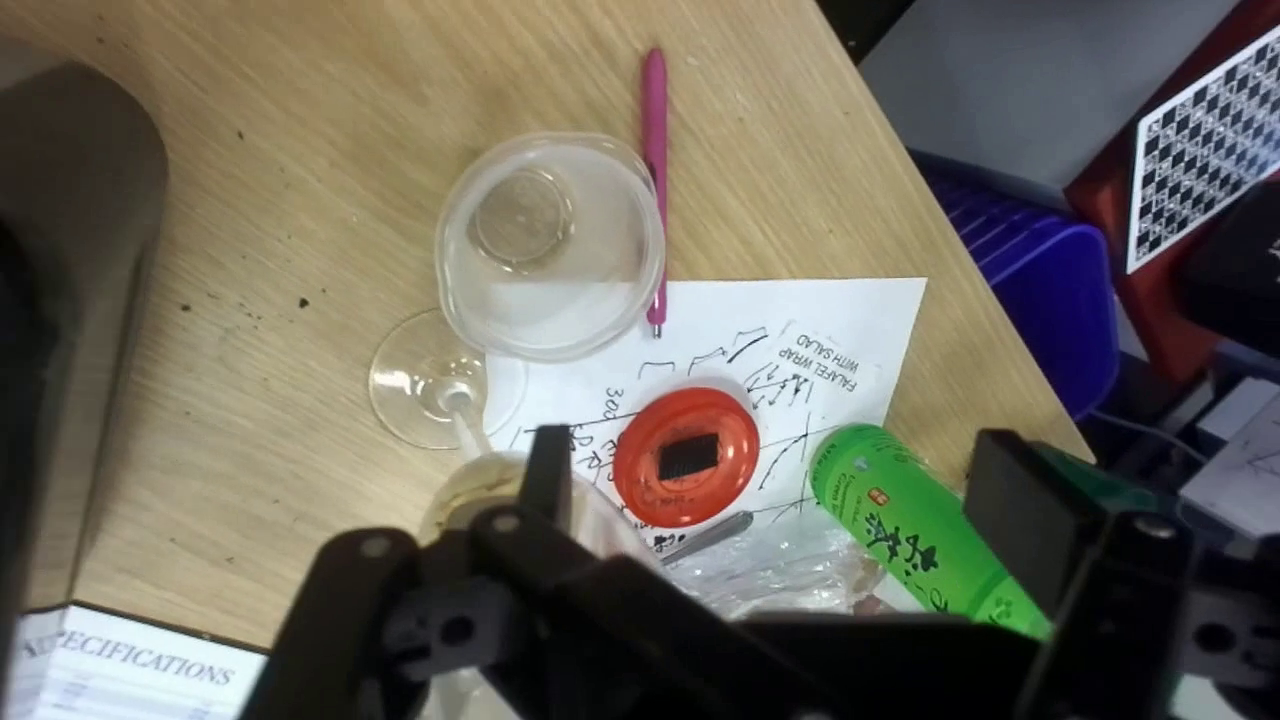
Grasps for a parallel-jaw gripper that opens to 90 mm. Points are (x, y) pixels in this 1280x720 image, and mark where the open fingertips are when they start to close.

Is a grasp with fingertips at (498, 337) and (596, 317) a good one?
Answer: No

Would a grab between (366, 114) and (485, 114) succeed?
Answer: No

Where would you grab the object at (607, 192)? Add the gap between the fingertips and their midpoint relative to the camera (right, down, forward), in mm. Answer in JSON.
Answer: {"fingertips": [[556, 224], [685, 201]], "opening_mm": 63, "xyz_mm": [-8, -68, 333]}

